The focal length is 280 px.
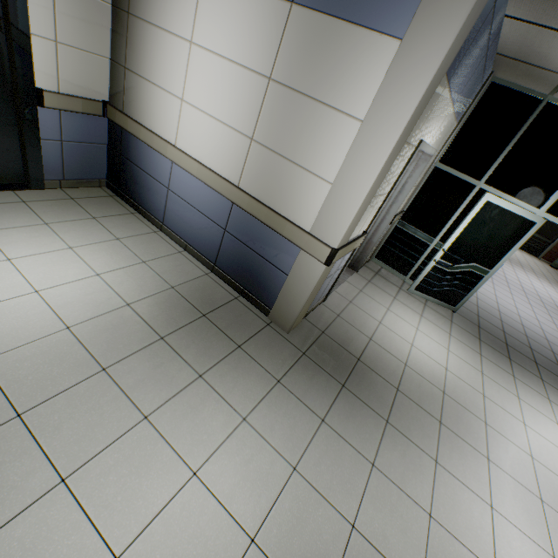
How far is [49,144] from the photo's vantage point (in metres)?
3.36

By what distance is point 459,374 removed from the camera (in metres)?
3.71

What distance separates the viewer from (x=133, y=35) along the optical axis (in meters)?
3.04

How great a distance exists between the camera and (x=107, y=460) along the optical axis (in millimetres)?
1674

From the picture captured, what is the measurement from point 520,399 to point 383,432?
2635mm

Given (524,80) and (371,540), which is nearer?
(371,540)

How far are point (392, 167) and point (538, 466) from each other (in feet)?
11.3

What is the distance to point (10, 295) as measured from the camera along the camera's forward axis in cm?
227

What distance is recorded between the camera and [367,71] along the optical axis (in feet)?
6.52

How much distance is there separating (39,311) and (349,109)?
292 centimetres

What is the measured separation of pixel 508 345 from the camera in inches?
195

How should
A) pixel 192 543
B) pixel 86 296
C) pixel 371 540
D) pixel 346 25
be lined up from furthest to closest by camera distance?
1. pixel 86 296
2. pixel 346 25
3. pixel 371 540
4. pixel 192 543

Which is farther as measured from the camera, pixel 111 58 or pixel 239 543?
pixel 111 58

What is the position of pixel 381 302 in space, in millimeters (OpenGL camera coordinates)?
(1644, -385, -4477)

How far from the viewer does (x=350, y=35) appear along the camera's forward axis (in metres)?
1.98

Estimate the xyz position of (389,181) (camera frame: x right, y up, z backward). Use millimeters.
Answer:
(1094, 964, -2768)

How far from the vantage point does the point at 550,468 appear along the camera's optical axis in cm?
296

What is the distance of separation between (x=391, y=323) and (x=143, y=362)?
10.9 ft

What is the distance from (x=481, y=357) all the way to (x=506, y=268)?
752cm

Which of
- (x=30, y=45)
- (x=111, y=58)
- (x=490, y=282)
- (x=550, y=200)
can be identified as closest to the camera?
(x=30, y=45)

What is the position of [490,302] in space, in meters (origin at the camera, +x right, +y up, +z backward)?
(4.87, -0.53, -6.43)

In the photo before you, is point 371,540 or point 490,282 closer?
point 371,540

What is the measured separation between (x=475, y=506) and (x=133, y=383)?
2.94 meters
